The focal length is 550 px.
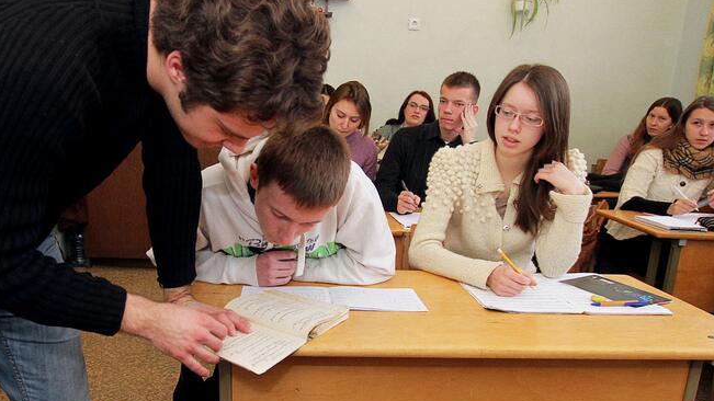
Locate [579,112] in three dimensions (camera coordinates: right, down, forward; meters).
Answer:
(1.92, -0.76, 4.81)

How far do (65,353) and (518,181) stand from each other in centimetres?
123

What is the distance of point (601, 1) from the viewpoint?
4.67 metres

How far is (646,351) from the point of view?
100 cm

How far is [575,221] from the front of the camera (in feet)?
4.89

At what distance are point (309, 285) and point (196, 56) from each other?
76 cm

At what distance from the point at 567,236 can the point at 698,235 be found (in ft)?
3.27

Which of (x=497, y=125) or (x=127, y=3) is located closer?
(x=127, y=3)

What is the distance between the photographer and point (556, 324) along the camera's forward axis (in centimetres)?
111

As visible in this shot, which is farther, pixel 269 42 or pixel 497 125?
pixel 497 125

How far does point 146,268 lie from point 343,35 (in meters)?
2.44

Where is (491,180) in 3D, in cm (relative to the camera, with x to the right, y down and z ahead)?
(39, -6, 161)

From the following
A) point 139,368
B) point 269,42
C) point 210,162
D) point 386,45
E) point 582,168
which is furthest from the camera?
point 386,45

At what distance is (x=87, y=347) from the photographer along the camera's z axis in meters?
2.38

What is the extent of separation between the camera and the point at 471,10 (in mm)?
4596

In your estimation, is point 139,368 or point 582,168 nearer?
point 582,168

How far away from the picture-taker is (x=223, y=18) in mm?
625

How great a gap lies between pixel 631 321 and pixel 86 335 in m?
2.33

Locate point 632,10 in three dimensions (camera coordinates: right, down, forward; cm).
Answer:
(230, -159, 469)

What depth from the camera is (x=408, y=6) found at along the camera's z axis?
456 centimetres

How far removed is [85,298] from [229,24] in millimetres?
413

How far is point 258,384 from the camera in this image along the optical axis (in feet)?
3.29

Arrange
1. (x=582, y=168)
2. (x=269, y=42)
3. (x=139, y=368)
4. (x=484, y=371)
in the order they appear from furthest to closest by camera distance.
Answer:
(x=139, y=368) > (x=582, y=168) > (x=484, y=371) > (x=269, y=42)
